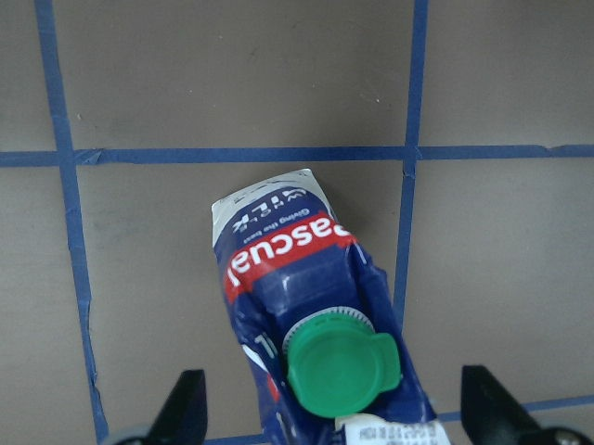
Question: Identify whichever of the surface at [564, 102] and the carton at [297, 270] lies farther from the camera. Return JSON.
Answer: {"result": "surface at [564, 102]"}

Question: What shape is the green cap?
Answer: Roughly round

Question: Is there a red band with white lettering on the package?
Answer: Yes, there is.

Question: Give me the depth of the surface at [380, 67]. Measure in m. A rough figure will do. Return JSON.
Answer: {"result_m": 0.29}

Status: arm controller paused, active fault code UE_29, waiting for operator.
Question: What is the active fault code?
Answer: UE_29

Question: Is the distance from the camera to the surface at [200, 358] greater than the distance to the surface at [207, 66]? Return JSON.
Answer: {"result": true}

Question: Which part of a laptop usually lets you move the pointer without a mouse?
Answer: The touchpad

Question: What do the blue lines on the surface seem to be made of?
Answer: Adhesive tape

